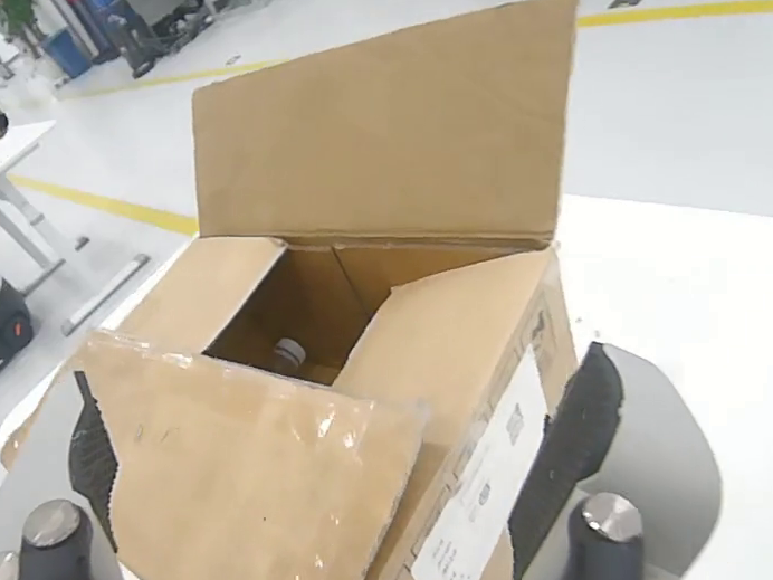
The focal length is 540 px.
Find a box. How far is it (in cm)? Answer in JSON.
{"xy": [379, 188], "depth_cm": 33.6}
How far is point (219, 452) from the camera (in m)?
0.27
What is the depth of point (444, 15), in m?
2.65
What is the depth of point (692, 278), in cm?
40.9
